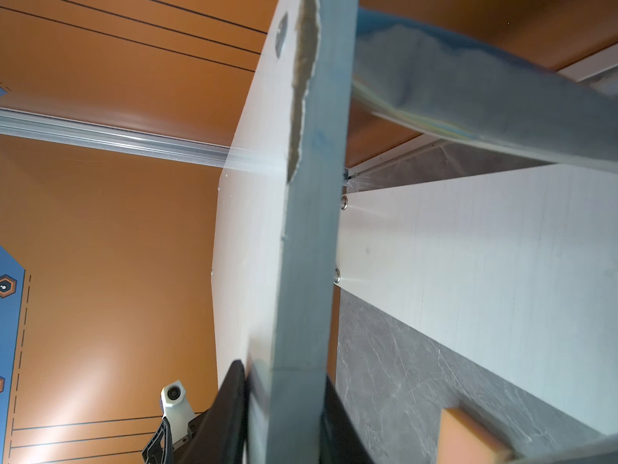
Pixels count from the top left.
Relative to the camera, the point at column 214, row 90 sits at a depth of 0.40 meters.
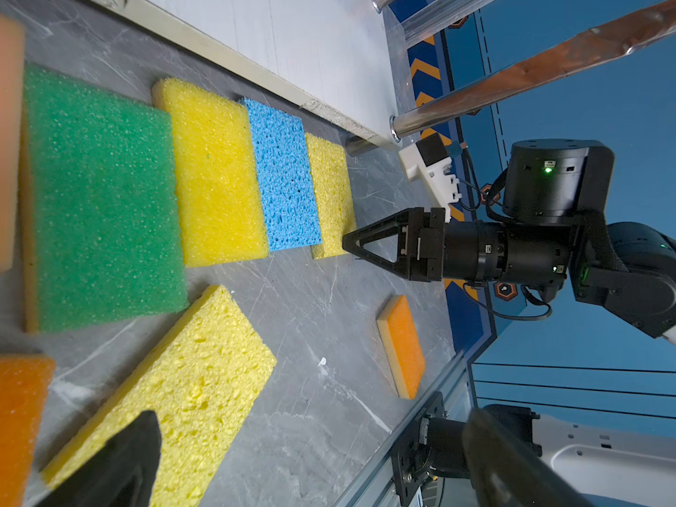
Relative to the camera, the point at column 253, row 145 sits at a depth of 0.24 meters.
